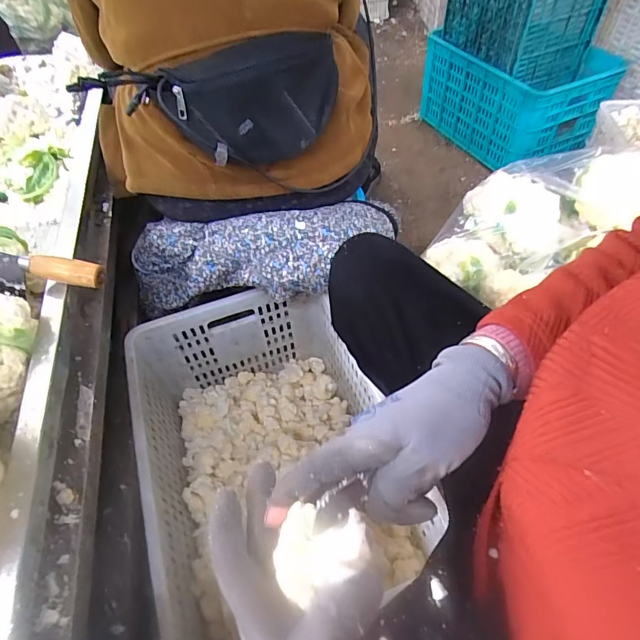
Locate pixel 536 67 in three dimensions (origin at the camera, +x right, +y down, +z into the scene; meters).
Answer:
(0.626, -0.731, 1.258)

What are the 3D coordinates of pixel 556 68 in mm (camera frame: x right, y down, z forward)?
(700, -745, 1285)

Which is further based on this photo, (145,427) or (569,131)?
(569,131)

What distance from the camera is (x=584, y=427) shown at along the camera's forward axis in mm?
193

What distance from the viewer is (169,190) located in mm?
685

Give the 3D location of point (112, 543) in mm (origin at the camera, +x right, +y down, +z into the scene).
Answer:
(-262, 283, 549)

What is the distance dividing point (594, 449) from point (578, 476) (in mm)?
14

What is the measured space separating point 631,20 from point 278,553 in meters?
1.62

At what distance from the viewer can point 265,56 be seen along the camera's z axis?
539 mm

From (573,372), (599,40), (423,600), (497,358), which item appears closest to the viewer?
(573,372)

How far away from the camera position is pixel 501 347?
0.29 m

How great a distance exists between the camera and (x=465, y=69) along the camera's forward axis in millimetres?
1373

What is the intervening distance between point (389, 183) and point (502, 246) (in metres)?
0.73

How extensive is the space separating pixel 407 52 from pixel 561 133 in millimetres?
1135

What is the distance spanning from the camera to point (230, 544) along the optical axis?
0.848 ft

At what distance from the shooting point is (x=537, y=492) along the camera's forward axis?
0.608 feet

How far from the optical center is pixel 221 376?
89.9 centimetres

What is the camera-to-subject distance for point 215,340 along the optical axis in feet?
2.69

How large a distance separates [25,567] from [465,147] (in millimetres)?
1547

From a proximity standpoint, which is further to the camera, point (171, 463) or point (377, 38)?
point (377, 38)

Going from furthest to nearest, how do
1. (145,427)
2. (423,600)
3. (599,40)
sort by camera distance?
(599,40) → (145,427) → (423,600)

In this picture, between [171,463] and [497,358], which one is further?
[171,463]

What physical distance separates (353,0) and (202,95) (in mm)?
409
